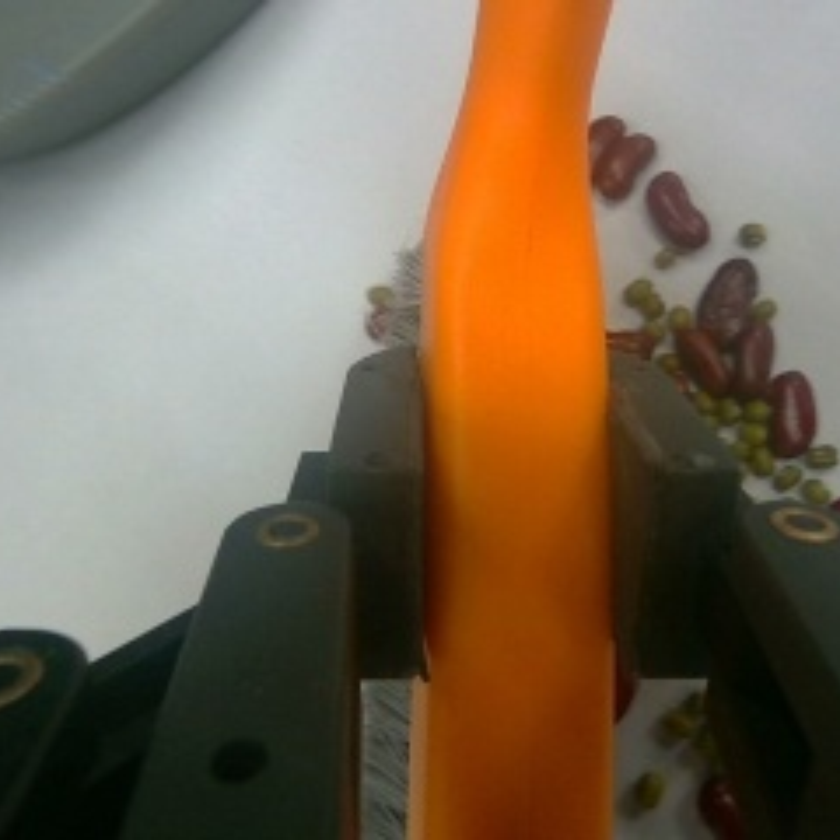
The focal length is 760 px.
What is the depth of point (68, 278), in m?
0.202
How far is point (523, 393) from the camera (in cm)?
8.2
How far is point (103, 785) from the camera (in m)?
0.061
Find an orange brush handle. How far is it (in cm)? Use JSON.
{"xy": [512, 740], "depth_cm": 8.4}
